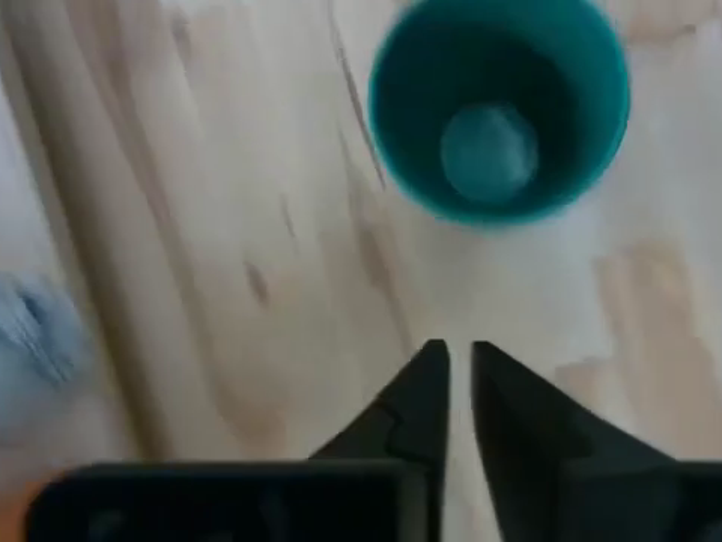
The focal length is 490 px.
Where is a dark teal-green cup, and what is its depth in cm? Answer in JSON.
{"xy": [522, 53], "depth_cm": 18.6}
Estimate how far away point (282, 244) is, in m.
0.264
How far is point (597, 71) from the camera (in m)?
0.152
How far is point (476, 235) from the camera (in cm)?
25.0
